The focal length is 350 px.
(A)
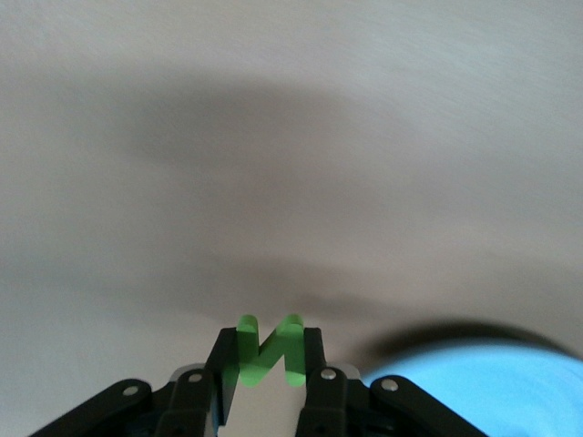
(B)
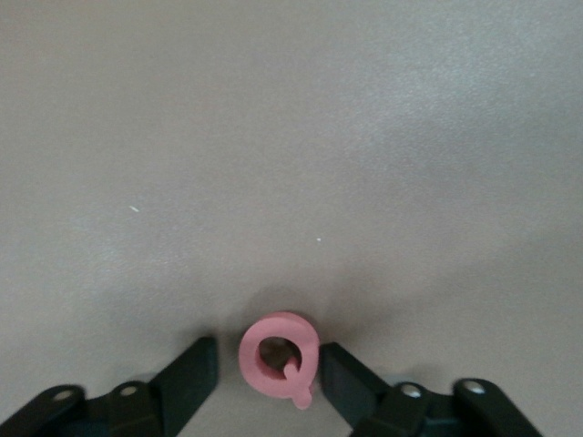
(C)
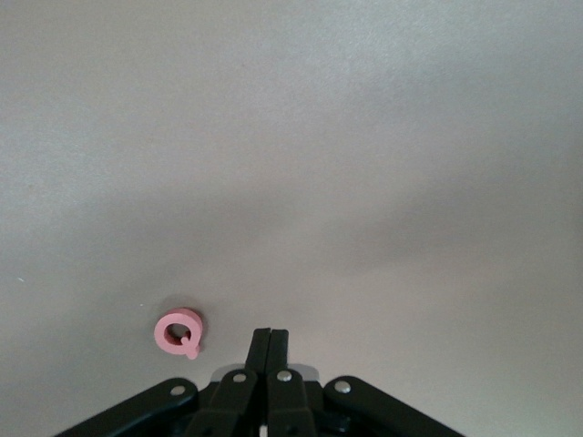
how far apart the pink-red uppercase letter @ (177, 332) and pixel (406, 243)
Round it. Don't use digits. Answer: eighteen centimetres
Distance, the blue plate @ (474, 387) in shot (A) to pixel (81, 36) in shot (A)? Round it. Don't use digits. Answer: twenty-seven centimetres
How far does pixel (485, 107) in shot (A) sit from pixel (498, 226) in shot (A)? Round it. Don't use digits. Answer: six centimetres
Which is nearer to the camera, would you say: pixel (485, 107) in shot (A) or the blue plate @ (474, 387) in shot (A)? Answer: pixel (485, 107) in shot (A)
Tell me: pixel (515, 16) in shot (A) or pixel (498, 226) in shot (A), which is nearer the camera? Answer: pixel (515, 16) in shot (A)
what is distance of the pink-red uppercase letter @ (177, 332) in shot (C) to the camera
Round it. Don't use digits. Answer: twenty-five centimetres
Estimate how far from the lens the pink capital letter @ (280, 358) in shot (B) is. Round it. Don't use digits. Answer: fifteen centimetres
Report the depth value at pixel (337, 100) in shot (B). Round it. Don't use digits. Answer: fourteen centimetres
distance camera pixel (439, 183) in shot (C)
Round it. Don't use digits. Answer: twenty-five centimetres
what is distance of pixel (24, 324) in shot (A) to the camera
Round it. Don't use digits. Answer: twenty-two centimetres
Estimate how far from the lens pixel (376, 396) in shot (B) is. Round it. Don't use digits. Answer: eleven centimetres
